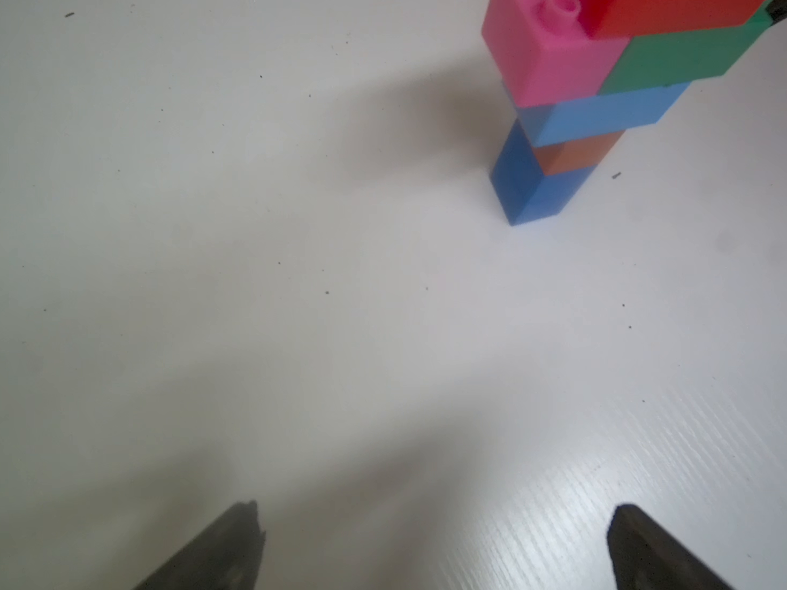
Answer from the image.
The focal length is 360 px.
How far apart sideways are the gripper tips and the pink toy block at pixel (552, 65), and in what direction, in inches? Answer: 1.3 right
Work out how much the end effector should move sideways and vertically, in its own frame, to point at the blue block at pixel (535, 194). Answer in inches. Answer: 1.8 right; 2.4 up
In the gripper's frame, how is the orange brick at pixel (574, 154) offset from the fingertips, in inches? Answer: 2.3 right; 3.1 up; 4.0 forward
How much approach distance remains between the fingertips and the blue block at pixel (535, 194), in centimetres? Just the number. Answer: 11.2
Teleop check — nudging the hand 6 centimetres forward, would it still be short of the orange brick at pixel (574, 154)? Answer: yes
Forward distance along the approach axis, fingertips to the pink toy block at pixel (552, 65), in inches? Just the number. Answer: 2.4
